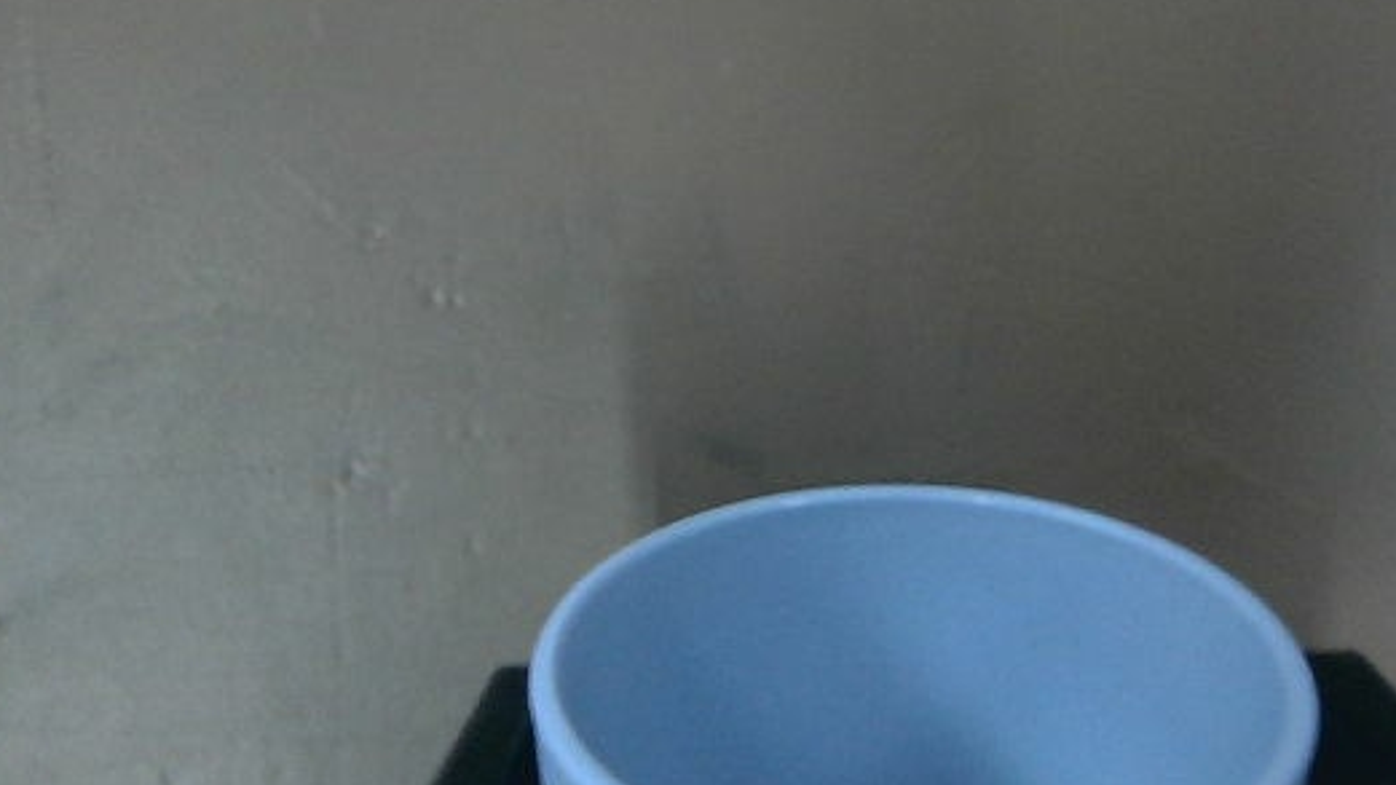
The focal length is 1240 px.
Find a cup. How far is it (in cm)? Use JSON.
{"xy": [880, 679], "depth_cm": 15.7}
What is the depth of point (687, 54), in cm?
16.1
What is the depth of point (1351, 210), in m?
0.171
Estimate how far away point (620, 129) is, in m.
0.161
